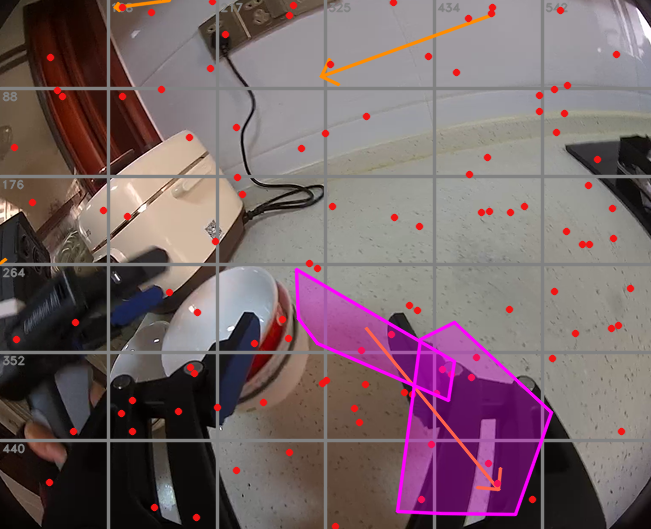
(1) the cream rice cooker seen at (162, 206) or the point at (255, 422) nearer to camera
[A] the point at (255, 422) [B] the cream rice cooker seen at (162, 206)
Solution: A
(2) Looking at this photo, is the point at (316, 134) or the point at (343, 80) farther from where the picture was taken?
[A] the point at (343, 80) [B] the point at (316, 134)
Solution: B
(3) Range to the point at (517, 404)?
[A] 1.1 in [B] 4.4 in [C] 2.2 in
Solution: C
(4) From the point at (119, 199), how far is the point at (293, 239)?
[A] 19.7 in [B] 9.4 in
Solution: B
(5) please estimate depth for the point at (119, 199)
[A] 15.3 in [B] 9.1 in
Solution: B
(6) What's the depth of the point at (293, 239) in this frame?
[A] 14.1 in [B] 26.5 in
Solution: A
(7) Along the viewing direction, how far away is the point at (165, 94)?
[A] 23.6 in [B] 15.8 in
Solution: B
